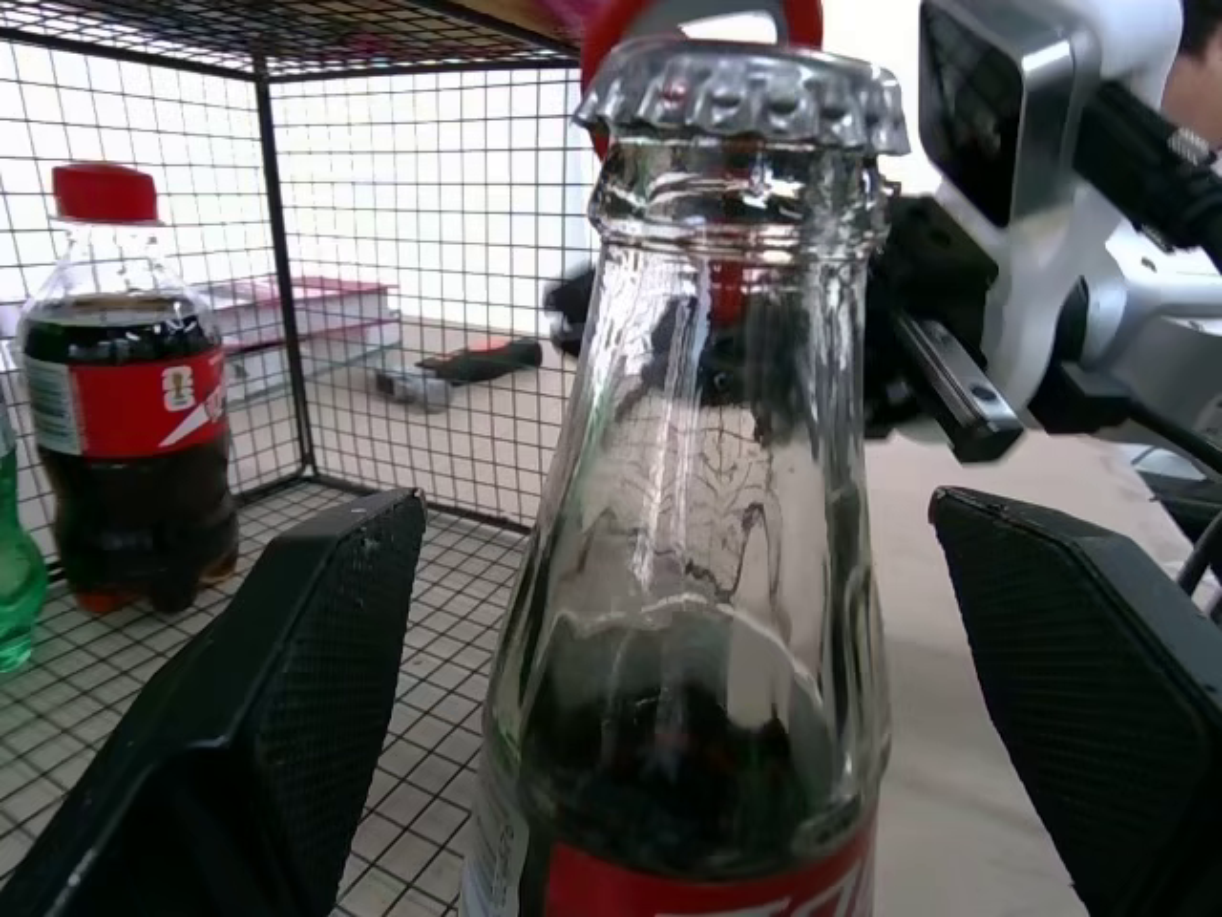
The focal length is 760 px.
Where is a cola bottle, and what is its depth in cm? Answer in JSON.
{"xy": [121, 344], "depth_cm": 25.9}
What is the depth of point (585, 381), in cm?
9.1
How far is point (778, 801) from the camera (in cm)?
7.7
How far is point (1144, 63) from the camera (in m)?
0.131
